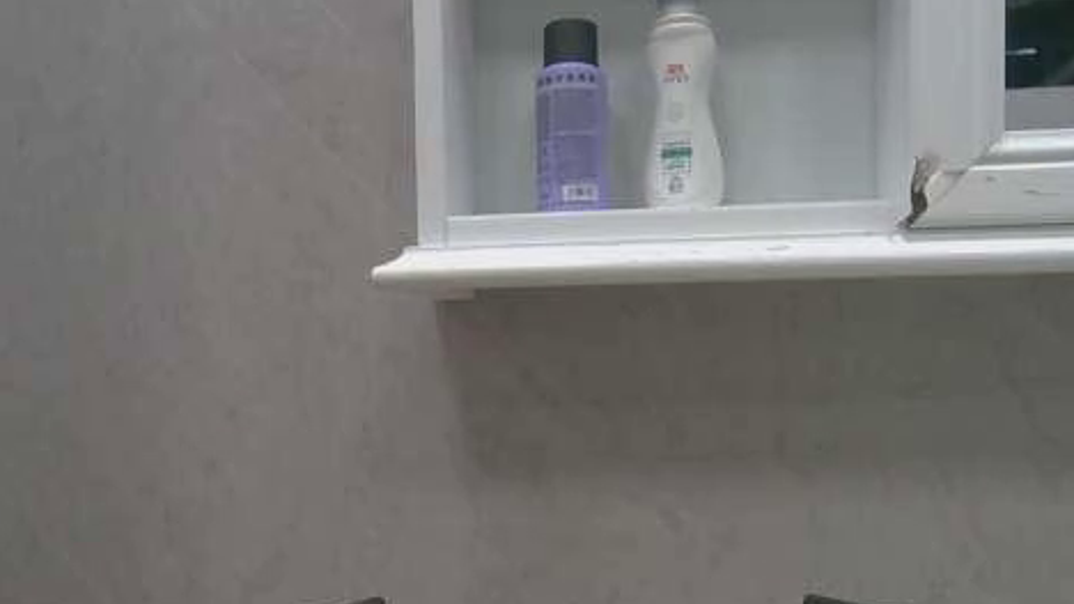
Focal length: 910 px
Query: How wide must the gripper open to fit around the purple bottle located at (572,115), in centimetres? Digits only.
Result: 4.4
